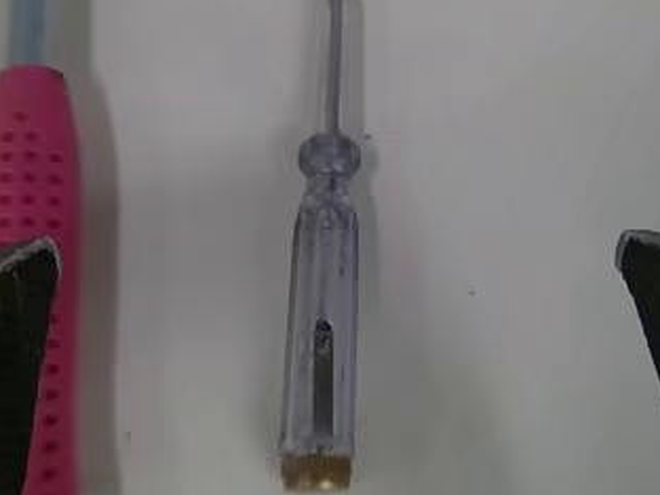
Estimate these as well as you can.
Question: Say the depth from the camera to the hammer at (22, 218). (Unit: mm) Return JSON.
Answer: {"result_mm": 156}

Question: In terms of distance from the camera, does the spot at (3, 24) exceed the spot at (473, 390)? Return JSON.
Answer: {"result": true}

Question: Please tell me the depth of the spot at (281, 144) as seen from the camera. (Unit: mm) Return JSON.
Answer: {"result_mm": 176}

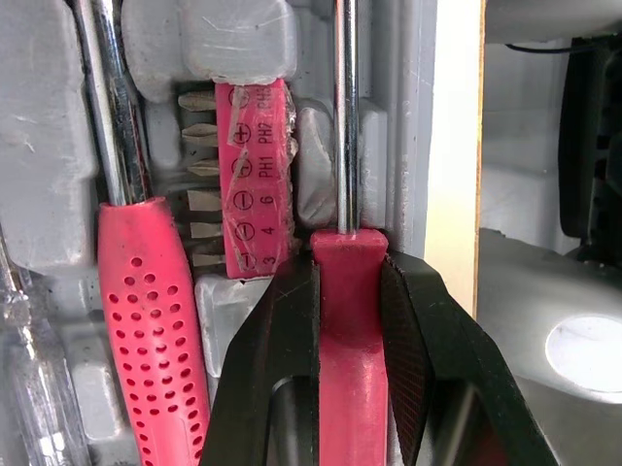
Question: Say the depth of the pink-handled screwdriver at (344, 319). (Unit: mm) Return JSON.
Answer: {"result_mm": 93}

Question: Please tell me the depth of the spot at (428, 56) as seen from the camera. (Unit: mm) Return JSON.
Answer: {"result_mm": 91}

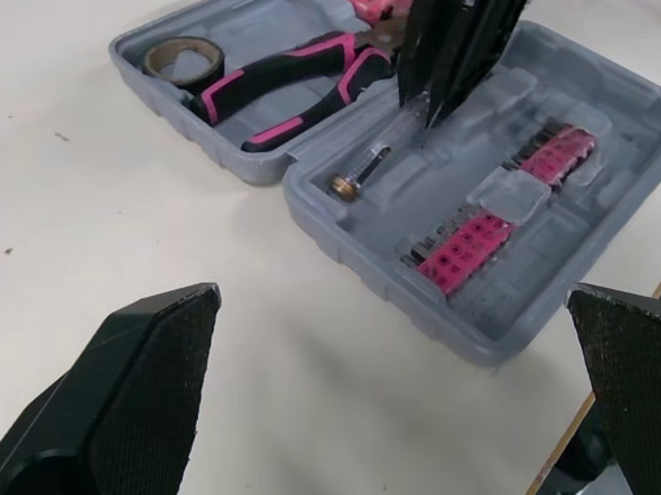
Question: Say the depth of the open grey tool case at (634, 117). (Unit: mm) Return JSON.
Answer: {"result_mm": 267}

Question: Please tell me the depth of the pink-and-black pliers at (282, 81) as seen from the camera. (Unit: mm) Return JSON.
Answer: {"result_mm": 272}

